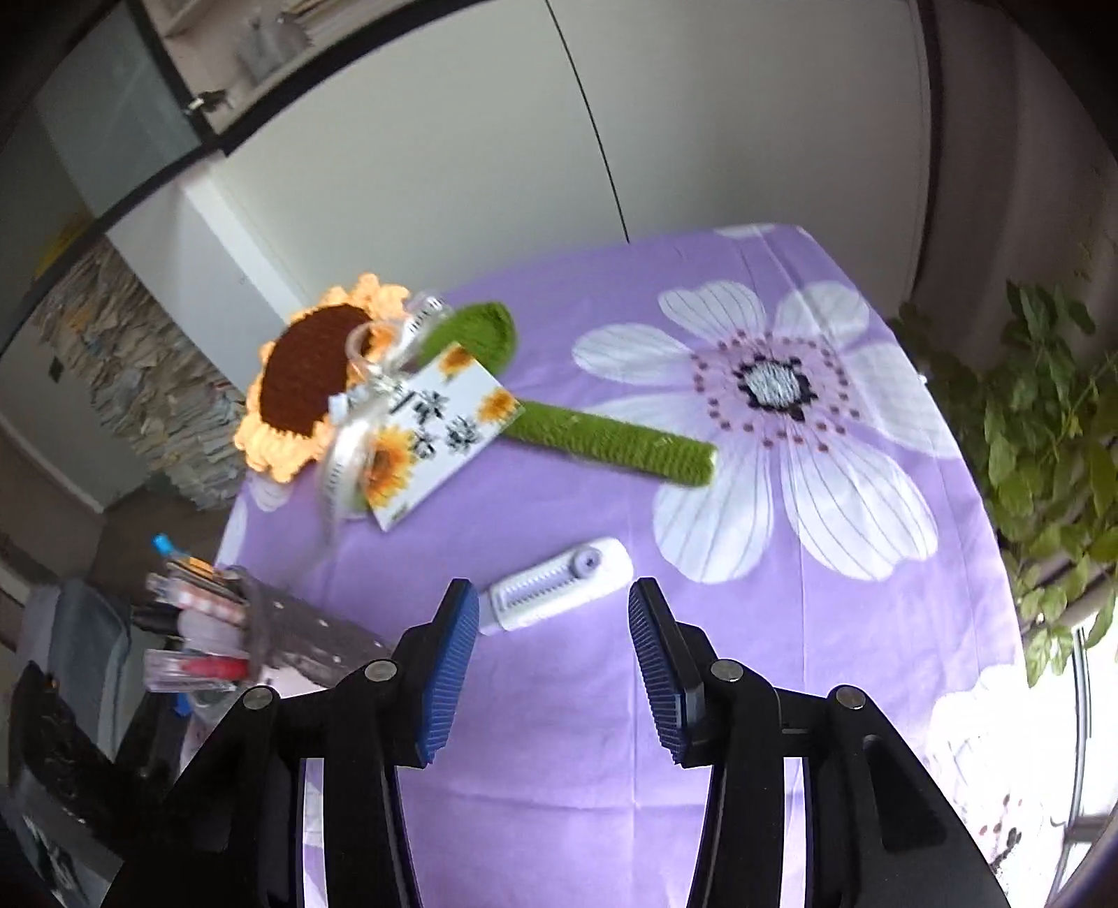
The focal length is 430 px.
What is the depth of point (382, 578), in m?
0.242
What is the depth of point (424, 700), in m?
0.071
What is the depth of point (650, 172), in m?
0.456
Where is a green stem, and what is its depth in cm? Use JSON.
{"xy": [615, 437], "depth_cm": 22.0}
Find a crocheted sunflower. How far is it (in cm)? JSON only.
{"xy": [315, 378], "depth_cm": 29.0}
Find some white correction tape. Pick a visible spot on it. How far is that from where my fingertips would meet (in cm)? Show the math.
Where the fingertips would meet: pixel (558, 596), depth: about 12.9 cm
White correction tape: pixel (556, 584), depth: about 19.6 cm
Ahead = object depth - fingertip depth = 19.6 - 12.9 = 6.7 cm
Right of the fingertips: about 0.0 cm
Down from the fingertips: about 1.3 cm
Straight-line distance = sqrt(ahead^2 + right^2 + down^2) = sqrt(6.7^2 + 0.0^2 + 1.3^2) = 6.8 cm
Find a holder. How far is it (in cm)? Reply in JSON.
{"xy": [294, 629], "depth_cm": 14.8}
